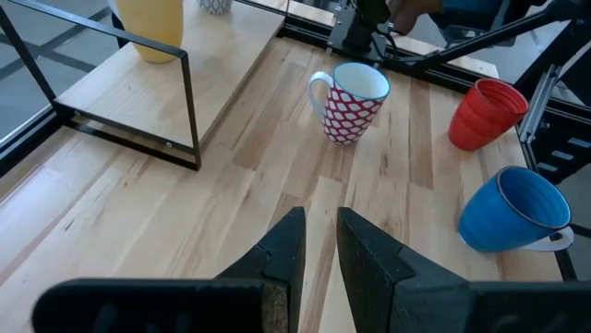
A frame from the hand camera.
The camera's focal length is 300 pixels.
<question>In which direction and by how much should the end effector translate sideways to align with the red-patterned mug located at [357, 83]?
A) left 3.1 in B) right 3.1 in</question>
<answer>B)</answer>
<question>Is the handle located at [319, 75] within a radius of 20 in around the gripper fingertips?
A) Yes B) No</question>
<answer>A)</answer>
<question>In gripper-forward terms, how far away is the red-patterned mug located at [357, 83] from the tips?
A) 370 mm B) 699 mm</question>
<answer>A)</answer>
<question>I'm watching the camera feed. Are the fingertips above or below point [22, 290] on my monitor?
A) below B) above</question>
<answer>B)</answer>
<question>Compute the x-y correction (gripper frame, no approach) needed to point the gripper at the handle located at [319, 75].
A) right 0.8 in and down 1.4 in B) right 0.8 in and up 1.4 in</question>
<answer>B)</answer>
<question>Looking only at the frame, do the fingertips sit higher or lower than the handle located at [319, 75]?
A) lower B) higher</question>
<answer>A)</answer>
